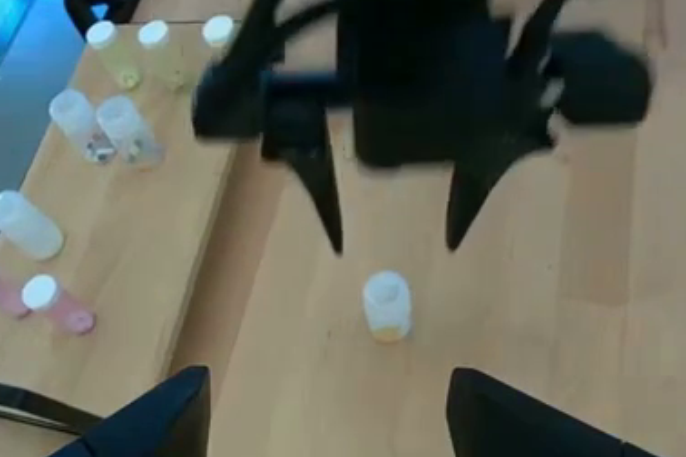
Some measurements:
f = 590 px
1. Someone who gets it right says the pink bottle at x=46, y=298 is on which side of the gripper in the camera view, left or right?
left
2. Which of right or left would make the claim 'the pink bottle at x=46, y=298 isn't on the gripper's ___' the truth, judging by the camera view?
right
